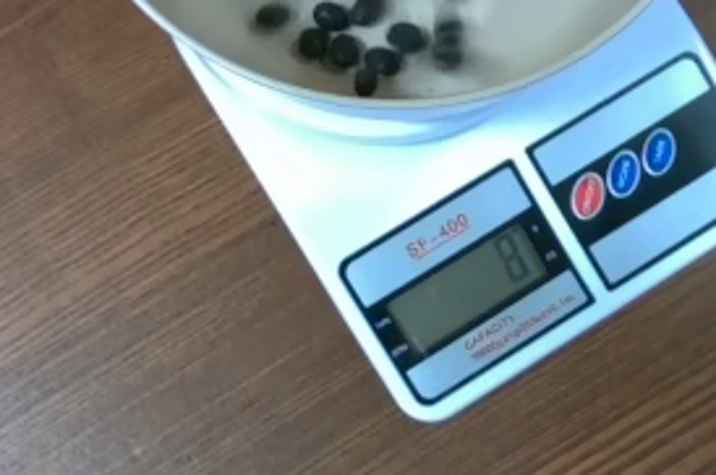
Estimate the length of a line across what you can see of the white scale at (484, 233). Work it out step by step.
Physical size ~ 15.0 cm
Edges: (299, 242), (680, 8)
Size in the image = sqrt((680 - 299)**2 + (242 - 8)**2) = 447 px
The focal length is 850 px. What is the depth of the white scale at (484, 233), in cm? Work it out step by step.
Depth = focal length * physical size / size in the image = 850 * 15.0 / 447 = 28.5 cm
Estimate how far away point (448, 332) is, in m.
0.279
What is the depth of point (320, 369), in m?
0.294
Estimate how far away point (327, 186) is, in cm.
27.6
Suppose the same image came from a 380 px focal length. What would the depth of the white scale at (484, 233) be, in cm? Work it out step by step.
Depth = focal length * physical size / size in the image = 380 * 15.0 / 447 = 12.8 cm
